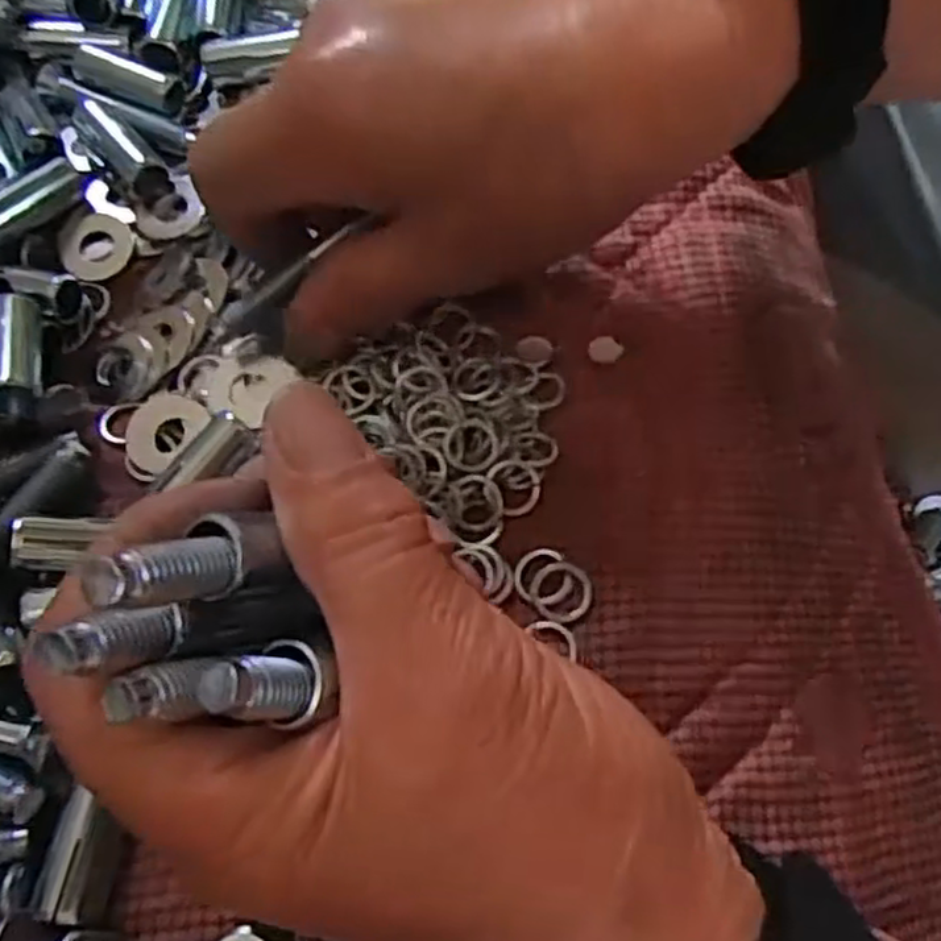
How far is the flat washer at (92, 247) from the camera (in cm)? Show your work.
Endpoints: (58, 246), (135, 246)
Real span ≈ 2.3 cm
Span in pixels = 135 - 58 = 77 px
Focal length ≈ 920 px
Depth = focal length × real span / span in pixels = 920 × 2.3 / 77 = 27.5 cm
